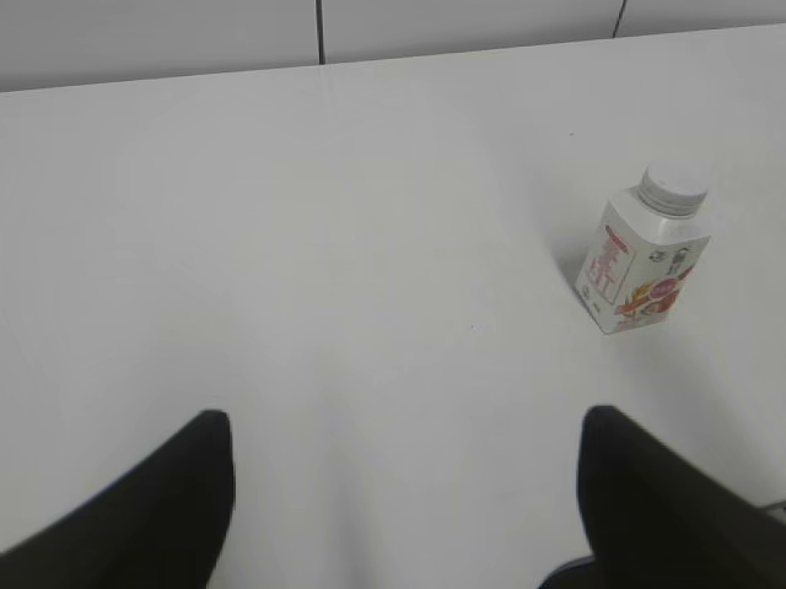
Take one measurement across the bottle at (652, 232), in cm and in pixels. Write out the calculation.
Actual size ≈ 11.1 cm
Edges: (600, 328), (687, 169)
Apparent size = sqrt((687 - 600)^2 + (328 - 169)^2) = 181 px
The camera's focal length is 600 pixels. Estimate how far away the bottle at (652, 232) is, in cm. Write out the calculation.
Distance = focal length * actual size / apparent size = 600 * 11.1 / 181 = 36.8 cm
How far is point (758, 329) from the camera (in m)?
0.399
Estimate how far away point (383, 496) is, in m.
0.323
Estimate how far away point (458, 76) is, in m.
0.614
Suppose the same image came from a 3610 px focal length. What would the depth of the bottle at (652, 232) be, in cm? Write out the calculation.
Distance = focal length * actual size / apparent size = 3610 * 11.1 / 181 = 221.4 cm
